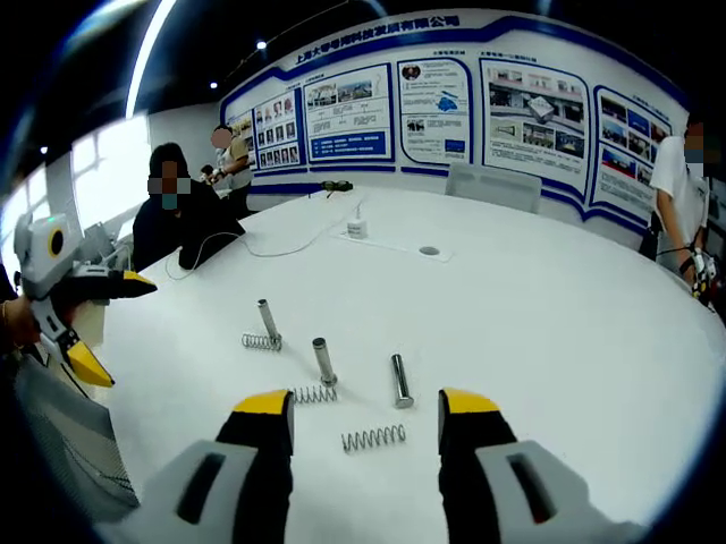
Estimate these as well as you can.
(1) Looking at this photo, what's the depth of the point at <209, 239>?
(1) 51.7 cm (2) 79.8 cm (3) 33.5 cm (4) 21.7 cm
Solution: 1
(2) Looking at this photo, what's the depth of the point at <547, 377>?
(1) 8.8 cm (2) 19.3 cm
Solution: 2
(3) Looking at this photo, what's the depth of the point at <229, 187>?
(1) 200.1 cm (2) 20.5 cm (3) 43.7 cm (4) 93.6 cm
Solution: 1
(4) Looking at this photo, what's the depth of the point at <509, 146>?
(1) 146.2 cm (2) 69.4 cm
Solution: 1
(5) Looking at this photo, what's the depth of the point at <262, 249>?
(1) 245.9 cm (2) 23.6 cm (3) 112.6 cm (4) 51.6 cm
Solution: 4
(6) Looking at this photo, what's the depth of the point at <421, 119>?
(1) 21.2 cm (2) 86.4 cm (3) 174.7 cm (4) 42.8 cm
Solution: 3
